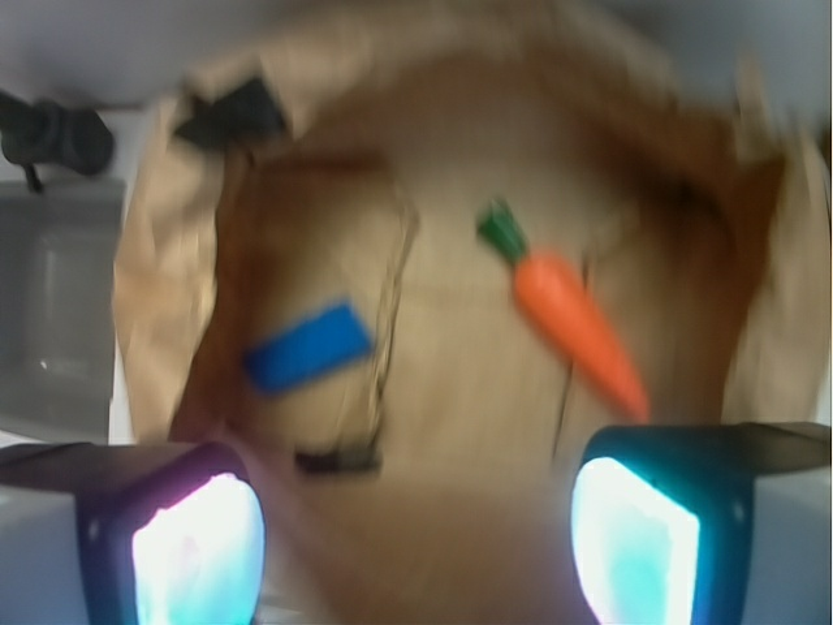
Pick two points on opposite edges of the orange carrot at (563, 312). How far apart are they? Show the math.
Actual size ≈ 13.7 cm
Endpoints: (482, 212), (647, 414)
Size in the image = √((647 − 482)² + (414 − 212)²) = 261 px
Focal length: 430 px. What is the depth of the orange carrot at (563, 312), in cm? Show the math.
Depth = focal length × actual size ÷ size in the image = 430 × 13.7 ÷ 261 = 22.6 cm
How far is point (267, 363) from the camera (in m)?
0.225
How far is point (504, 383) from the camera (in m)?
0.234
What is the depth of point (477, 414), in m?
0.236
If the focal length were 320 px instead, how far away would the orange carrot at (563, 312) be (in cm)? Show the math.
Depth = focal length × actual size ÷ size in the image = 320 × 13.7 ÷ 261 = 16.8 cm
